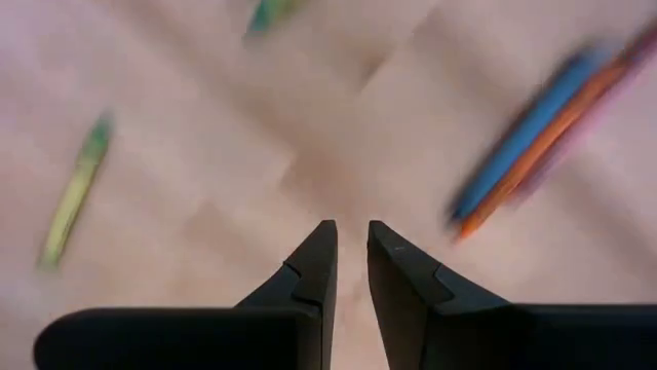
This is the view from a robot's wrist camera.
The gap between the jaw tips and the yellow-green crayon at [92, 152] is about 5.2 inches.
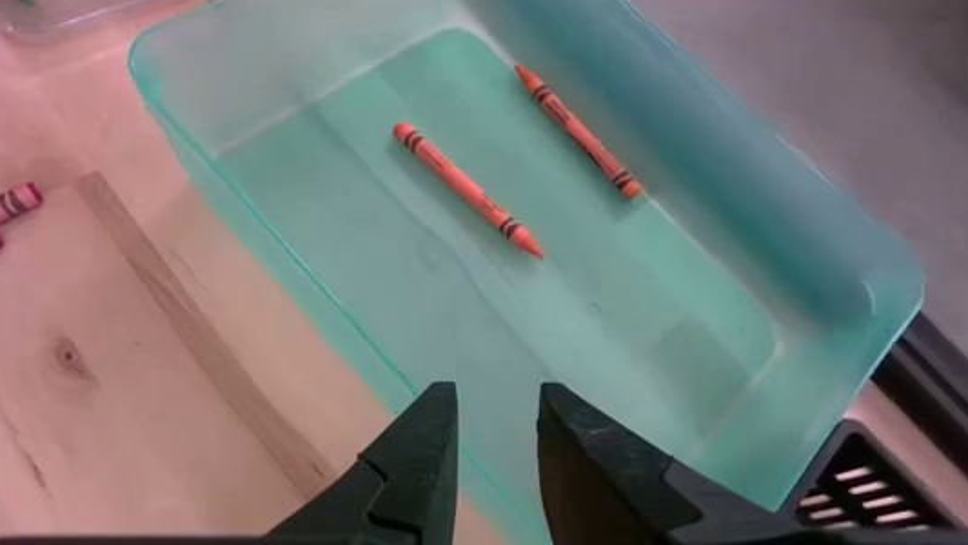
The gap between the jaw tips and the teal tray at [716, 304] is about 8.2 inches.
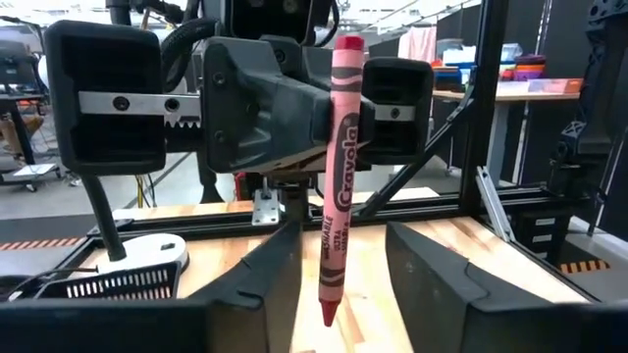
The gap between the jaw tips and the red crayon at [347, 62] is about 2.2 inches.
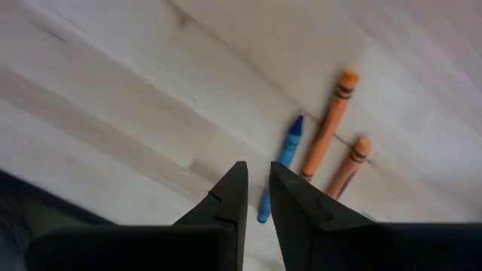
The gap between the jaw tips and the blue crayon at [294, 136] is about 1.9 inches.
